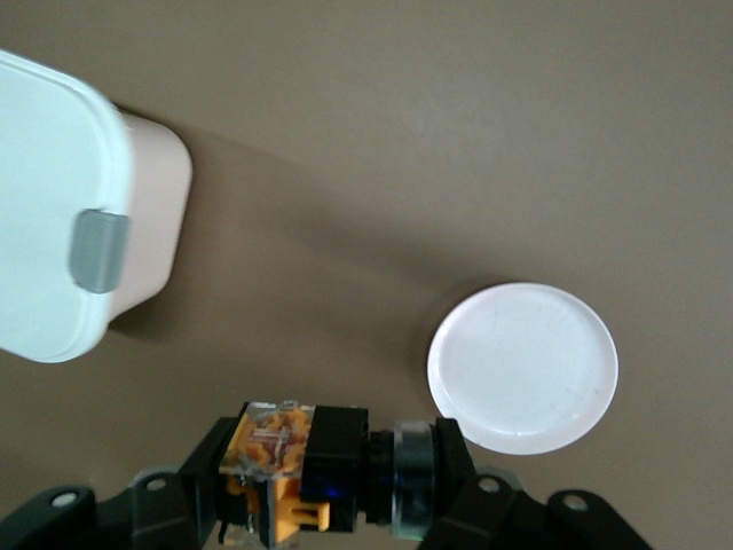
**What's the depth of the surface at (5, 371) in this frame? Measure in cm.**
57.9 cm.

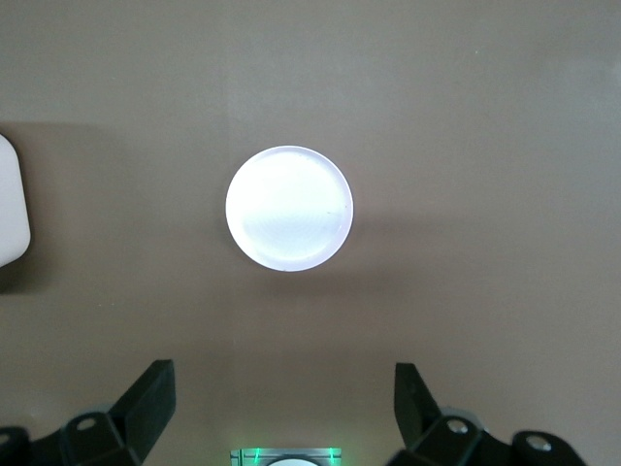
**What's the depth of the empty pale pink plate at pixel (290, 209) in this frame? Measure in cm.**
56.3 cm.

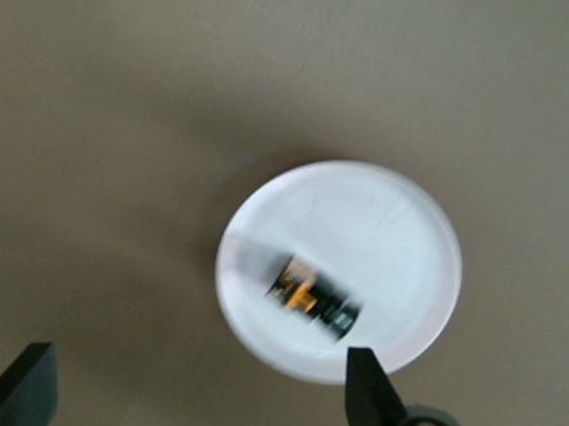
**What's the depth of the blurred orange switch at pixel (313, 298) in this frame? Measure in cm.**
37.9 cm.

